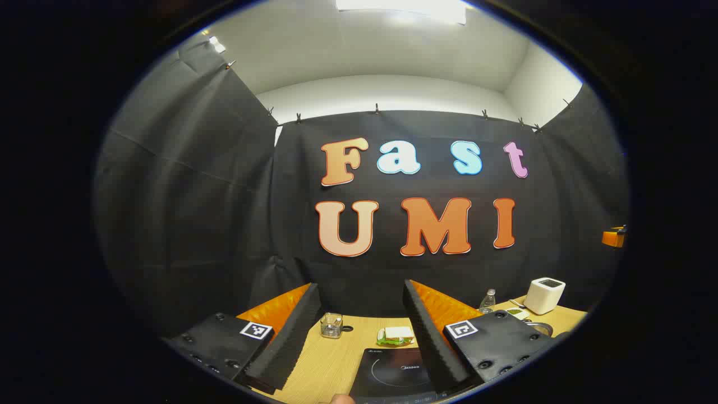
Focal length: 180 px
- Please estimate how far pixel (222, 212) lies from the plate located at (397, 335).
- about 85 centimeters
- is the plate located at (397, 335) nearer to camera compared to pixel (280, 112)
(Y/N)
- Y
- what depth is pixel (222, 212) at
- about 56 centimeters
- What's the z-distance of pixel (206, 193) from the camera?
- about 47 centimeters
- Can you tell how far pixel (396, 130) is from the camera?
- about 95 centimeters
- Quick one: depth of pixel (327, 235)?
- about 88 centimeters
